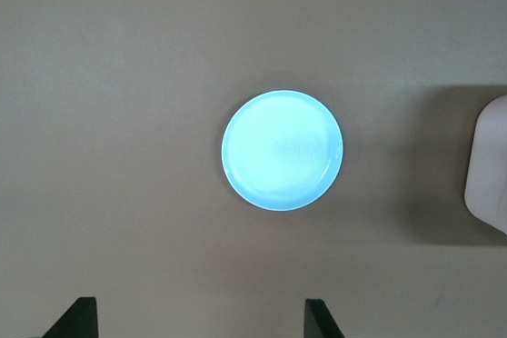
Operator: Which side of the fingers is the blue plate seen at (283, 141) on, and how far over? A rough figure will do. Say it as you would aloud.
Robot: eleven centimetres right
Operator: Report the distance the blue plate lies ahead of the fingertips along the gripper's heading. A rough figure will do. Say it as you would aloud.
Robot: forty centimetres
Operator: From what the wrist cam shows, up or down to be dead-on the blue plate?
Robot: up
